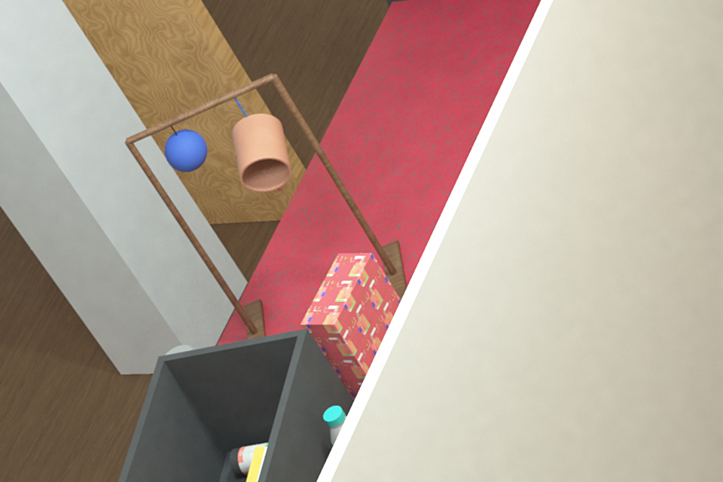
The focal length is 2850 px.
point (x=225, y=18) vs the mug located at (x=261, y=153), which is further away point (x=225, y=18)
What's the length of the vector from point (x=372, y=312) to the ball located at (x=185, y=151) in metres? Leave out the unit. 0.38
What distance is the ball located at (x=185, y=151) from the camera at in metres? Leave out the unit. 4.41
